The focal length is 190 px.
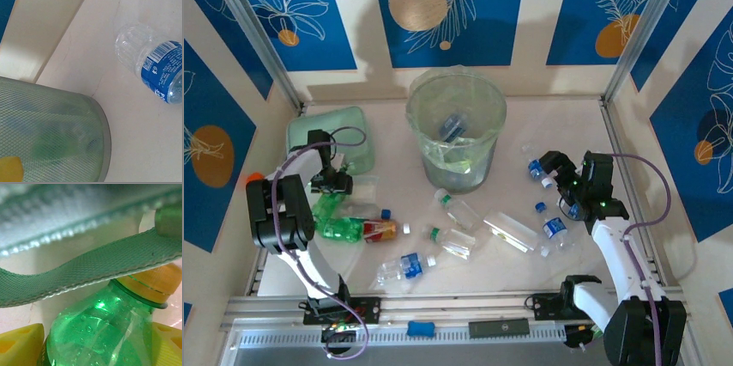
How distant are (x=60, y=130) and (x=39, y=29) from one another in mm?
369

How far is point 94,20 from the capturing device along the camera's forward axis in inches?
16.59

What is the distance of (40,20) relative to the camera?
0.53 metres

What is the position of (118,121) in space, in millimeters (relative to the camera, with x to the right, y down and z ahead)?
(48, 53, 322)

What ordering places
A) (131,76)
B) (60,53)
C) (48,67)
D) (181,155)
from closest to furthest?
(181,155) → (131,76) → (60,53) → (48,67)

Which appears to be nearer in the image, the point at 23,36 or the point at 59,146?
the point at 59,146

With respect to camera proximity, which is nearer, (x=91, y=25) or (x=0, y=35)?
(x=91, y=25)

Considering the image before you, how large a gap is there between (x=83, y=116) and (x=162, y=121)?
0.434 feet

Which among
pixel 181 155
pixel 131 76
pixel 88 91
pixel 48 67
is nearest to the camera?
pixel 181 155

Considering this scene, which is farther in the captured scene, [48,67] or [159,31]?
[48,67]

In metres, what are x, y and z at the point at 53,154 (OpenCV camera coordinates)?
(-0.051, 0.087, 0.259)

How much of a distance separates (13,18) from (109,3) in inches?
10.49

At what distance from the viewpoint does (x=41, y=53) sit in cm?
61.7

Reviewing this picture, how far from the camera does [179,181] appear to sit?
21.8 centimetres

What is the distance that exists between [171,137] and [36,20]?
459 mm

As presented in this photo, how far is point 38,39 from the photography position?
575 millimetres

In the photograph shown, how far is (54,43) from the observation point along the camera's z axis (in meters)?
0.60

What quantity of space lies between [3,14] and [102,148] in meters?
0.41

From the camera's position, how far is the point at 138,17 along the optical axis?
12.33 inches

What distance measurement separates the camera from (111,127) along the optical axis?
1.094ft

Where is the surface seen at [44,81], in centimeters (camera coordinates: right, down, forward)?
(-14.3, -2.7, 60.3)

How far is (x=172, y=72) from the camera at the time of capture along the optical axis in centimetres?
18.2

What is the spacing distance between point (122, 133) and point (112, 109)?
0.05 meters
